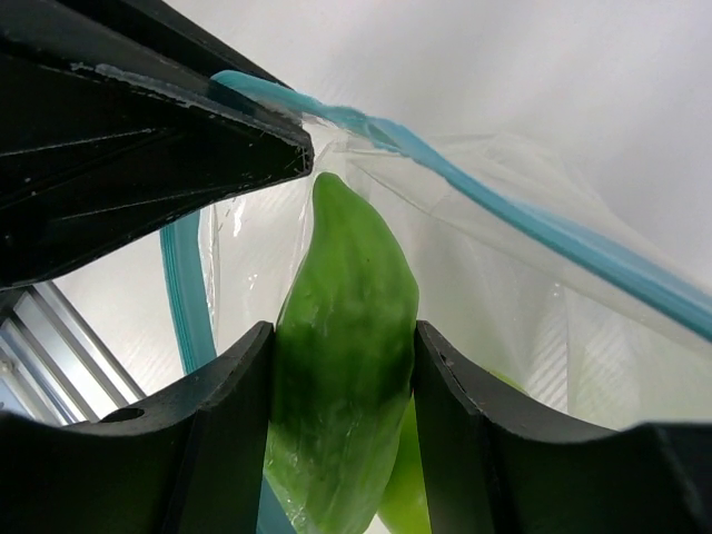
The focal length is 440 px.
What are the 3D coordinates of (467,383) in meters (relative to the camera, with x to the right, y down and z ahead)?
(0.024, 0.024, 0.093)

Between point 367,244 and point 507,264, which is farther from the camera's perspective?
point 507,264

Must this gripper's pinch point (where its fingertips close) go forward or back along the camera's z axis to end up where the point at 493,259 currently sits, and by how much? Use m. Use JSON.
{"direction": "forward", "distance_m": 0.095}

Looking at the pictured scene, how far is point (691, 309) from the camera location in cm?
21.8

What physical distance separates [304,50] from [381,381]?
22.7cm

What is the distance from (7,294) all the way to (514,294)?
0.379 meters

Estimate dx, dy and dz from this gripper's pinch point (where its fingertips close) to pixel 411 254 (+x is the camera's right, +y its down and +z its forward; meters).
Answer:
(0.036, -0.030, 0.109)

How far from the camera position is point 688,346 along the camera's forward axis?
219 mm

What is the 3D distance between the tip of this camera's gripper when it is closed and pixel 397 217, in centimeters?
12.5

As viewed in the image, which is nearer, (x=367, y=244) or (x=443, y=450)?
(x=443, y=450)

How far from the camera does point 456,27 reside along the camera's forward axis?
245 millimetres

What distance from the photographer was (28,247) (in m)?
0.102

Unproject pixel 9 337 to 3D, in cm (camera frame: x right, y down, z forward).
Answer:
(-28.3, 5.5, 35.1)

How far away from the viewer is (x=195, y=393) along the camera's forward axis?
0.085 meters

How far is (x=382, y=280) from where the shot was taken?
0.413ft

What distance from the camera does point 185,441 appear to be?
6.4 centimetres

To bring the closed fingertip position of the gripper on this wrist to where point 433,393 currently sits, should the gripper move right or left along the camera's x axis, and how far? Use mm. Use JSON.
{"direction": "right", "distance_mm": 23}

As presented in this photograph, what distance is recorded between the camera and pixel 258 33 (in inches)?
11.02

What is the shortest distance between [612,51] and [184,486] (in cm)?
26.8

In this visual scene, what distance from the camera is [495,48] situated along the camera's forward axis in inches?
9.43

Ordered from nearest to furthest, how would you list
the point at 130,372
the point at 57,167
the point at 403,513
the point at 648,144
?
1. the point at 57,167
2. the point at 403,513
3. the point at 648,144
4. the point at 130,372

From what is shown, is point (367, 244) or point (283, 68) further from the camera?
point (283, 68)

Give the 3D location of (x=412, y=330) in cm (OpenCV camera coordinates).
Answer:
(1.7, 1.8, 13.4)

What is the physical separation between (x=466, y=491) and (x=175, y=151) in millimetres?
94

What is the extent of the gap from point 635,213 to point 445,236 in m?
0.098

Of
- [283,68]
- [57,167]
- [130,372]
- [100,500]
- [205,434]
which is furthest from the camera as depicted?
[130,372]
